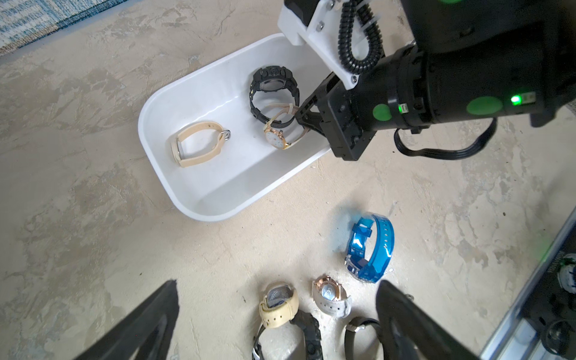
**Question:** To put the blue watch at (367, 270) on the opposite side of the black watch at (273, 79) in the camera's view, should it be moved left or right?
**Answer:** left

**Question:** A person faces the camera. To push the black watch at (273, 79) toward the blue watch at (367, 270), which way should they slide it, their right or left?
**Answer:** left

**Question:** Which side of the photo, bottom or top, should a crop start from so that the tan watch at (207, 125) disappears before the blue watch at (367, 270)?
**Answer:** top

